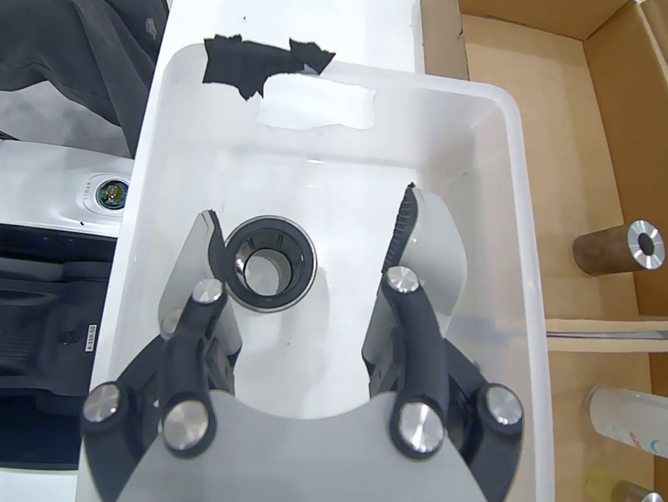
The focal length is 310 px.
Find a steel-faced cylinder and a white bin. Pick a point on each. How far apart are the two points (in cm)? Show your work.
Steel-faced cylinder: pixel (619, 252), depth ≈ 22.7 cm
White bin: pixel (523, 194), depth ≈ 16.6 cm
Offset across the image ≈ 13.0 cm
Depth offset = 22.7 - 16.6 = 6.1 cm
Straight-line distance = sqrt(offset across the image^2 + depth offset^2) = sqrt(13.0^2 + 6.1^2) = 14.4 cm
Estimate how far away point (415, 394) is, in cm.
6.2
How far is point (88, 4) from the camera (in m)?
0.379
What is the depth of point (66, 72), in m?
0.413
